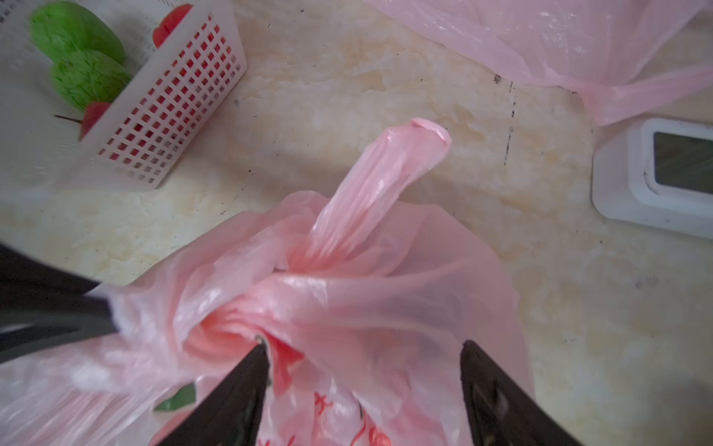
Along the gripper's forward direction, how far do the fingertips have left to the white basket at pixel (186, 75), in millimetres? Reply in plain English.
About 210 millimetres, forward only.

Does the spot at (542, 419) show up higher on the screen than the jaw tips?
No.

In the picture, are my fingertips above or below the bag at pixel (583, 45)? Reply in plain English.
The fingertips appear below the bag at pixel (583, 45) in the picture.

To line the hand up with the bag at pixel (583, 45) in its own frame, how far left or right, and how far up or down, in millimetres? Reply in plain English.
Move the gripper 224 millimetres to the right and 124 millimetres up.

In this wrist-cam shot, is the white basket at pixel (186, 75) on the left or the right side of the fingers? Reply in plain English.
Left!

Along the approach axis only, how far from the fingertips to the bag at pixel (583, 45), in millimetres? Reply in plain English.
235 millimetres along the approach axis.

